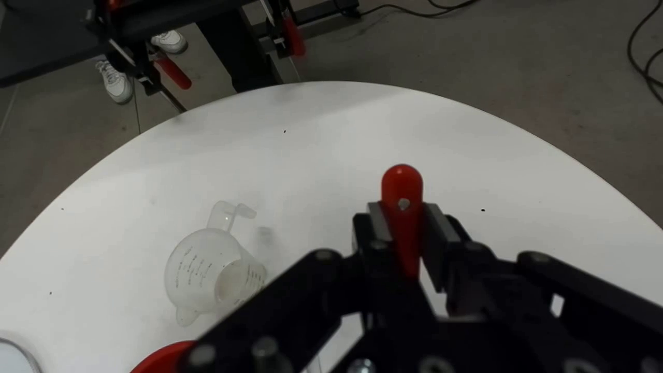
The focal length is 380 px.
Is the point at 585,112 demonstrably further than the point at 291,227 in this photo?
Yes

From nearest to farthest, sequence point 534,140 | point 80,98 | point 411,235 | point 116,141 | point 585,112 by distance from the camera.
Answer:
point 411,235
point 534,140
point 585,112
point 116,141
point 80,98

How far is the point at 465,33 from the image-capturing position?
58.69 inches

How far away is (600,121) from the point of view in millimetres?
1224

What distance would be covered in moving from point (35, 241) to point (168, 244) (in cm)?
20.9

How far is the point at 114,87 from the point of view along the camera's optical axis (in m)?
1.679

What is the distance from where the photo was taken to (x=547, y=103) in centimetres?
129.1

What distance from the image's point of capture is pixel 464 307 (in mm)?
110

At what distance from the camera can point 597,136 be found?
1.207 m

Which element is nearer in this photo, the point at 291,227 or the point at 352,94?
the point at 291,227

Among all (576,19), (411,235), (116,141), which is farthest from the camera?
(116,141)

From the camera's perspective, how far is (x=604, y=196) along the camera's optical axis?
39.1 centimetres

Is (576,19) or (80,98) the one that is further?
(80,98)

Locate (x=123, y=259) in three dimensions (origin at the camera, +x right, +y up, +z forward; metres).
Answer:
(-0.270, -0.095, 0.495)

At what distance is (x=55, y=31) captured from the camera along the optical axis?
0.523 meters

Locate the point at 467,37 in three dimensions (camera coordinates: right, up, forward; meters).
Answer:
(0.533, 0.583, 1.481)

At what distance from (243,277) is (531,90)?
1.304m

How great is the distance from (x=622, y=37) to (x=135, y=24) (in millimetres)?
1555

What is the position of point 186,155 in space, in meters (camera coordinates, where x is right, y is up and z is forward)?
(-0.205, 0.044, 0.541)

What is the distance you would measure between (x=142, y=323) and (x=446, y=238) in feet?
1.450

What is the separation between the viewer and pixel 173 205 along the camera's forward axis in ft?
1.684

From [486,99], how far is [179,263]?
49.86 inches

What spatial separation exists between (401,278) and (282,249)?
14.18 inches
